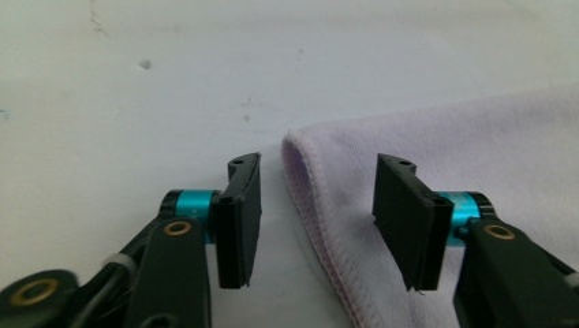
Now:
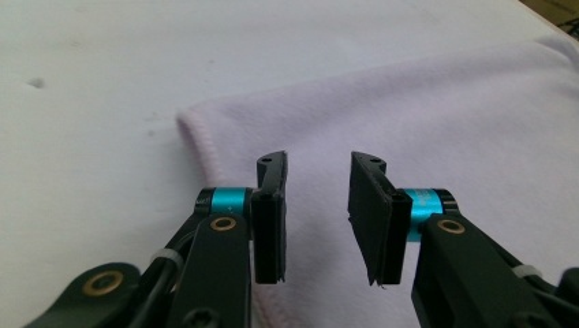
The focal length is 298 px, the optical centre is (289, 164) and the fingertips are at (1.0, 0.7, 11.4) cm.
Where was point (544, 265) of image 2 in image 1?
out of view
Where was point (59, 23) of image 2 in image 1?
[163, 10]
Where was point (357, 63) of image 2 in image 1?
[448, 61]
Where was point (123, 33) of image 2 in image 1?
[219, 20]
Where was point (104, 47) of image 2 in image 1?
[202, 32]
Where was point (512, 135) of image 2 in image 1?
out of view
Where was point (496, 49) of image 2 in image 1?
out of view
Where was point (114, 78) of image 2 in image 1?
[211, 63]
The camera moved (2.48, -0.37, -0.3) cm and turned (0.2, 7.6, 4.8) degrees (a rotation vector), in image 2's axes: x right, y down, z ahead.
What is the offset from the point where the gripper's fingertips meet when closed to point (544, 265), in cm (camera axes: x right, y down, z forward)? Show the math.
Match in image 1: out of view, so can't triangulate
Depth ~ 14.9 cm
Right of the camera ~ 12.9 cm
Down from the camera ~ 5.1 cm
From the fingertips = (right, down, depth) - fingertips = (12.9, 5.1, 14.9) - (1.0, 0.7, 11.4) = (11.9, 4.4, 3.5) cm
Between the fingers? no
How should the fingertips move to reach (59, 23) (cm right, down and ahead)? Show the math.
Match in image 1: (163, 10)
Lens distortion: small
Corrected for the turn = (163, 10) rotated by (-0.2, -7.6, -4.8) degrees = (100, 14)
Disparity in x = 100 - 59 = 41 px
Pixels from centre = 100 - 289 = -189 px
Depth = (focal length * move right - pixels from centre * move ahead) / disparity = (298 * 2.48 - (-189) * (-0.3)) / 41 = (739.04 - 56.7) / 41 = 682.34 / 41 = 16.6 cm
Right of the camera ~ -13.0 cm
Down from the camera ~ -7.9 cm
From the fingertips = (right, down, depth) - fingertips = (-13.0, -7.9, 16.6) - (1.0, 0.7, 11.4) = (-14.0, -8.6, 5.2) cm
Between the fingers? no
